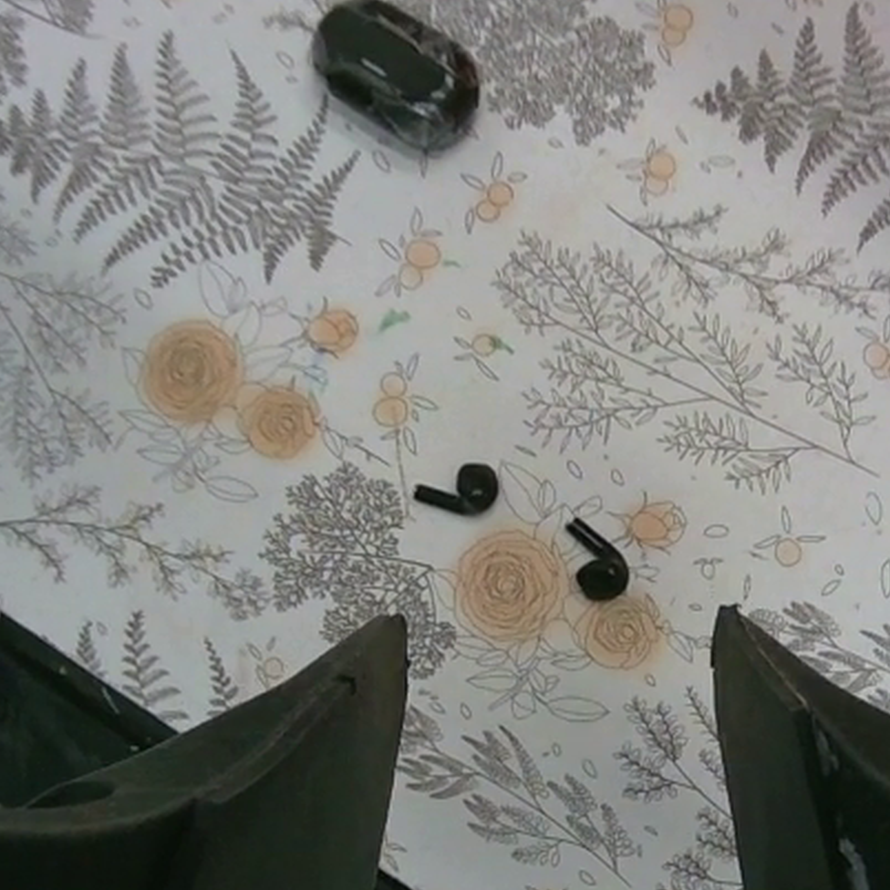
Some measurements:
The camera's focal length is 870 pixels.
Would the hand remain short of the tiny black earbud at pixel 474,483 following a 0.3 metres forward move along its axis? Yes or no? no
How far do I shift left or right to line up with the tiny black earbud at pixel 474,483 in m? Digits only. Positive means right. -0.032
